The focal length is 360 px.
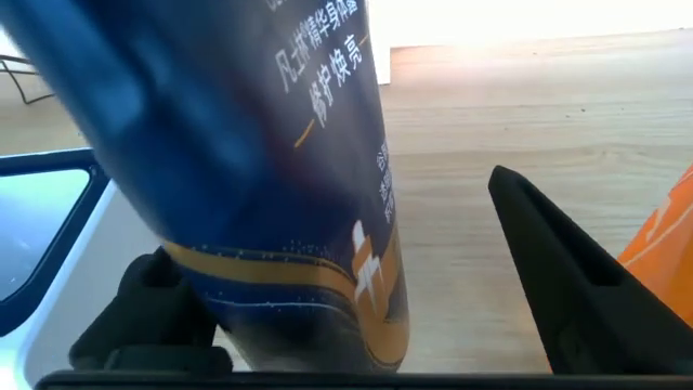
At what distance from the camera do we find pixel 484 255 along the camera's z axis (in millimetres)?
180

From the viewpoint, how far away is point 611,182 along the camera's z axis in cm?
20.9

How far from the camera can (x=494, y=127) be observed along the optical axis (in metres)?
0.262

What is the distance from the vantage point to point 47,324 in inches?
4.11

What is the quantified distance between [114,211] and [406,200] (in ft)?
0.489

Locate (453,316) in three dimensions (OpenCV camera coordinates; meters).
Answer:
(0.048, 0.055, 0.158)

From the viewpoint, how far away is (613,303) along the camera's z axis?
0.072 metres

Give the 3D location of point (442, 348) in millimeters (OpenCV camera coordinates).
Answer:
(41, 65, 149)

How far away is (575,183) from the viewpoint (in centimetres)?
21.1

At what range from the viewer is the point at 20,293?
0.108m

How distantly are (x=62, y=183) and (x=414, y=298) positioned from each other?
0.516 feet

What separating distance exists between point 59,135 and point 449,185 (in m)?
0.357

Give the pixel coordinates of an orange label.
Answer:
(671,249)

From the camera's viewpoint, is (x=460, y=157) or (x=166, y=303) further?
(x=460, y=157)

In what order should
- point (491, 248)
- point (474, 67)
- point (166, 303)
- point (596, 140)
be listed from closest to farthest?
point (166, 303), point (491, 248), point (596, 140), point (474, 67)

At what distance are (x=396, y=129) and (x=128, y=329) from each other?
0.767ft

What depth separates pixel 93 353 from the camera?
0.205 feet

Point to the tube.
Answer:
(270, 163)

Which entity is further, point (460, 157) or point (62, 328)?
point (460, 157)
